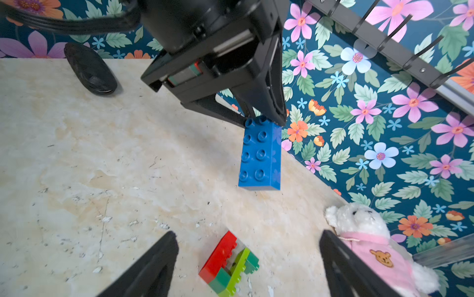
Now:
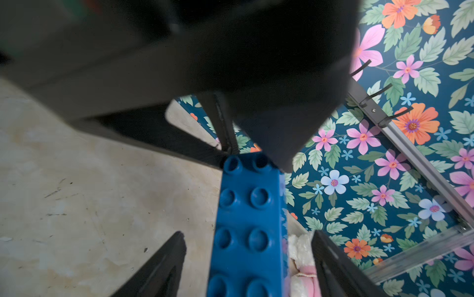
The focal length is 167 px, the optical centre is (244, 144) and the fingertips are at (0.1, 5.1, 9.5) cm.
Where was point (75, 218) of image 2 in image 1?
[166, 180]
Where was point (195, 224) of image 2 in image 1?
[241, 190]
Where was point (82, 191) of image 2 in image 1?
[166, 164]
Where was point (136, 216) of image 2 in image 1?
[200, 181]
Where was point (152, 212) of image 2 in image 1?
[210, 179]
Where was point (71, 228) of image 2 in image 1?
[165, 185]
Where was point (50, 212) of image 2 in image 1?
[153, 175]
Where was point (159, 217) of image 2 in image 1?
[215, 183]
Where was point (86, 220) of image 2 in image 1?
[171, 181]
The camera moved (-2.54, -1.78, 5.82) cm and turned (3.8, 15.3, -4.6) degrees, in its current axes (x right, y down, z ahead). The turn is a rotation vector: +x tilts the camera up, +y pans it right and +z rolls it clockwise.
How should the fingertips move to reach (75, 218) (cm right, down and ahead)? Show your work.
Same point in image 1: (166, 180)
Lens distortion: small
Without the rotation = (166, 180) rotated by (-3.8, -15.3, 4.6) degrees = (96, 190)
Disparity in y = 190 − 218 = -28 px
Pixels from centre = 190 − 144 = 46 px
Depth = (focal length × move down − pixels from centre × move ahead) / disparity = (167 × (-1.78) − 46 × 5.82) / (-28) = (-297.26 − 267.72) / (-28) = -564.98 / (-28) = 20.2 cm
Right of the camera ≈ -20.6 cm
Down from the camera ≈ 8.4 cm
From the fingertips = (right, down, depth) − fingertips = (-20.6, 8.4, 20.2) − (0.1, 5.1, 9.5) = (-20.7, 3.3, 10.7) cm
Between the fingers? no
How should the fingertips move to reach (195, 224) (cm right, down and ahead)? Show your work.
Same point in image 1: (241, 190)
Lens distortion: small, but non-square pixels can throw off triangulation
Estimated depth ≈ 31.5 cm
Right of the camera ≈ -9.2 cm
Down from the camera ≈ 14.0 cm
From the fingertips = (right, down, depth) − fingertips = (-9.2, 14.0, 31.5) − (0.1, 5.1, 9.5) = (-9.3, 8.9, 22.0) cm
Between the fingers? no
